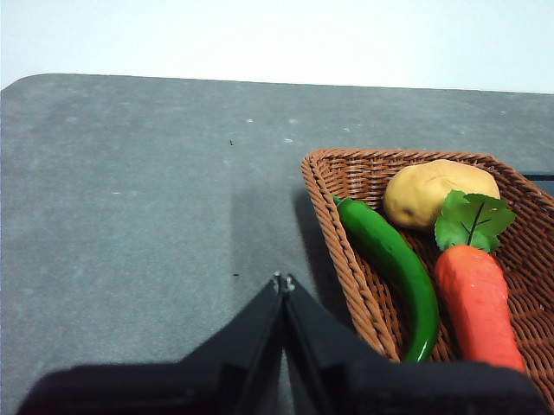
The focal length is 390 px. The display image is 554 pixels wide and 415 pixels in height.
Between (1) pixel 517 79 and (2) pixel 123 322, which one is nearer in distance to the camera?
(2) pixel 123 322

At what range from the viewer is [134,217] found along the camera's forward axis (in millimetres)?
356

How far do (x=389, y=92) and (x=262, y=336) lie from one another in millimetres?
748

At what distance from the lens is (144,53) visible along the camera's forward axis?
68.8 cm

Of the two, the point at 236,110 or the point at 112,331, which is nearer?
the point at 112,331

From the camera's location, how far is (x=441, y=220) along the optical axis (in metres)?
0.292

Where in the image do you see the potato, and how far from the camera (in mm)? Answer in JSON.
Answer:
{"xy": [437, 191], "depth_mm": 312}

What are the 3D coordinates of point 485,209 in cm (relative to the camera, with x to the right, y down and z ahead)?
(14.3, 0.1, 28.0)

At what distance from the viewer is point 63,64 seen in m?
0.676

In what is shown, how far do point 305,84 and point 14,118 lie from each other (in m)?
0.482

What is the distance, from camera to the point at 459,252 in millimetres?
270

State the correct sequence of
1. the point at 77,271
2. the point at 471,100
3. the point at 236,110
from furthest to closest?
the point at 471,100, the point at 236,110, the point at 77,271

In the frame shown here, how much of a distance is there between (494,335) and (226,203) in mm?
253

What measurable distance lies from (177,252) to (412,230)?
203mm

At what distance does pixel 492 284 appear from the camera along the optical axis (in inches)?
9.79

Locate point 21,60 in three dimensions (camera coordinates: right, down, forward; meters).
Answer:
(-0.440, -0.248, 0.660)

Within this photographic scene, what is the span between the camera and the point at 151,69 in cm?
70.5

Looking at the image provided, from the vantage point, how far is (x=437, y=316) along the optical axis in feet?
0.789
